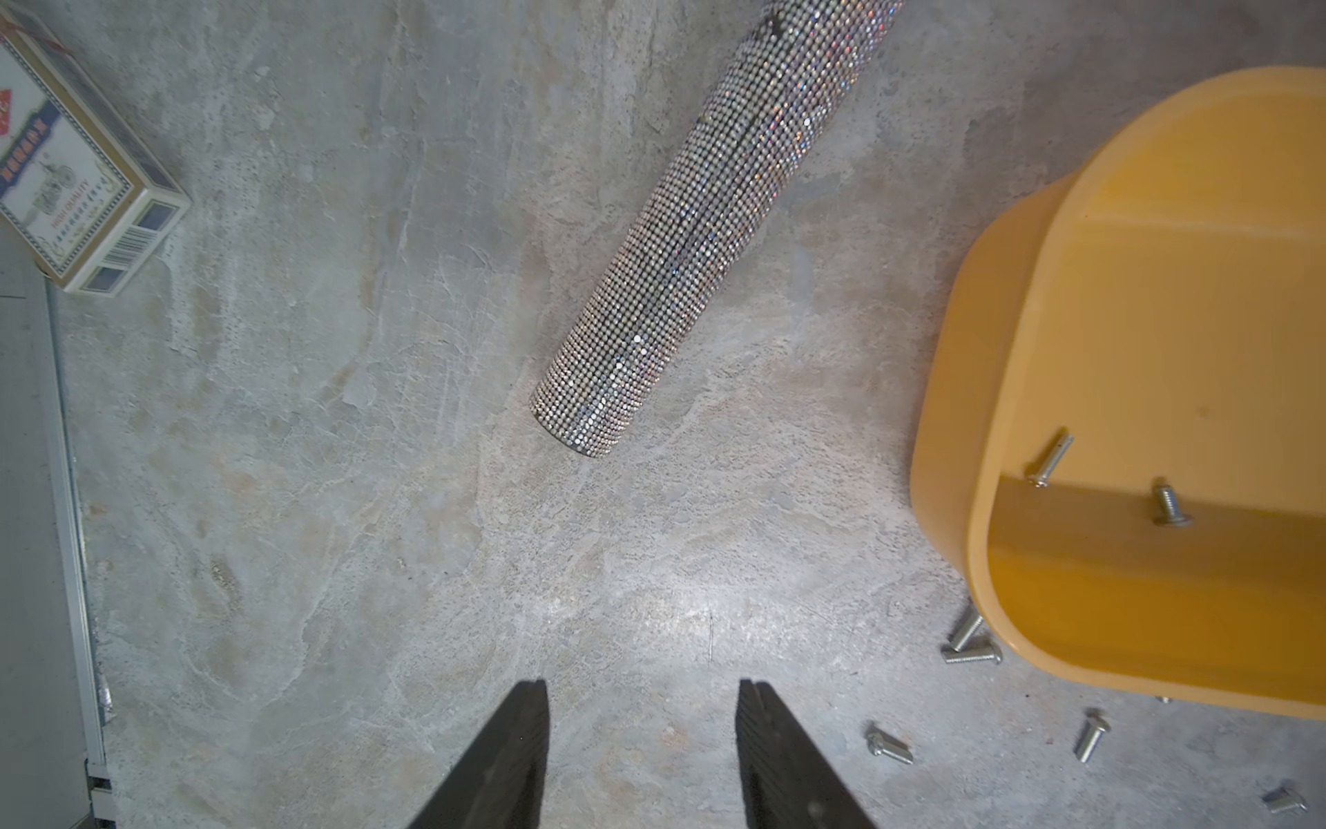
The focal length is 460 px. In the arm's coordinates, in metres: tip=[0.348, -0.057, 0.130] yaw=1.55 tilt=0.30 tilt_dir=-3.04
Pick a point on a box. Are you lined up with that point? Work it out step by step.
Box: pixel (94, 202)
Going straight down, the gripper lands at: (655, 502)
Offset right in the image ≈ -0.221 m
Offset up in the image ≈ 0.119 m
Image right, in the arm's axes = (cos(yaw), sin(yaw)) = (cos(1.55), sin(1.55)) = (0.021, 1.000)
Image up, in the arm's axes = (-sin(yaw), cos(yaw)) = (-1.000, 0.021)
Move = offset right × image right + offset up × image up = -0.221 × (0.021, 1.000) + 0.119 × (-1.000, 0.021) = (-0.124, -0.219) m
Target = tip + move = (0.348, -0.057) + (-0.124, -0.219) = (0.224, -0.276) m
Distance to move = √((-0.124)² + (-0.219)²) = 0.252 m
Lined up (within 0.02 m)? 0.252 ≥ 0.02, so no
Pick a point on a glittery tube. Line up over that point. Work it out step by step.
Glittery tube: pixel (794, 67)
Going straight down, the gripper lands at: (655, 502)
Offset right in the image ≈ 0.043 m
Offset up in the image ≈ 0.145 m
Image right, in the arm's axes = (cos(yaw), sin(yaw)) = (cos(1.55), sin(1.55)) = (0.021, 1.000)
Image up, in the arm's axes = (-sin(yaw), cos(yaw)) = (-1.000, 0.021)
Move = offset right × image right + offset up × image up = 0.043 × (0.021, 1.000) + 0.145 × (-1.000, 0.021) = (-0.144, 0.046) m
Target = tip + move = (0.348, -0.057) + (-0.144, 0.046) = (0.204, -0.011) m
Distance to move = √((-0.144)² + 0.046²) = 0.151 m
Lined up before moving (within 0.02 m)? 0.151 ≥ 0.02, so no
